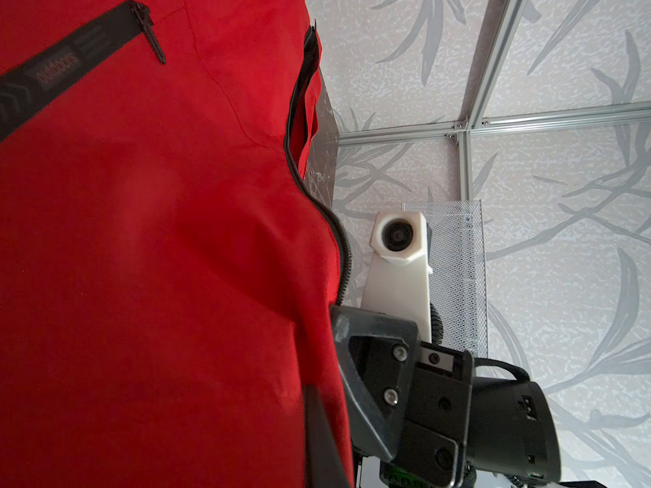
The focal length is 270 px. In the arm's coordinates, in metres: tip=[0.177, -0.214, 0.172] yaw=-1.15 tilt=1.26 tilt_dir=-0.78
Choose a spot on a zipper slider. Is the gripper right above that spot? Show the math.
Zipper slider: pixel (146, 24)
Spot straight below the gripper: (298, 401)
Gap right in the image ≈ 0.063 m, after correcting for the viewing angle (in raw pixels, the point is left of the landing spot)
Gap up in the image ≈ 0.170 m
Image right, in the arm's axes = (cos(yaw), sin(yaw)) = (cos(-1.15), sin(-1.15)) = (0.408, -0.913)
Image up, in the arm's axes = (-sin(yaw), cos(yaw)) = (0.913, 0.408)
Move = gap right · image right + gap up · image up = 0.063 · (0.408, -0.913) + 0.170 · (0.913, 0.408) = (0.181, 0.012) m
New position = tip + move = (0.177, -0.214) + (0.181, 0.012) = (0.358, -0.202) m
Length of the move = √(0.181² + 0.012²) = 0.181 m
Lined up (within 0.02 m)? 0.181 ≥ 0.02, so no
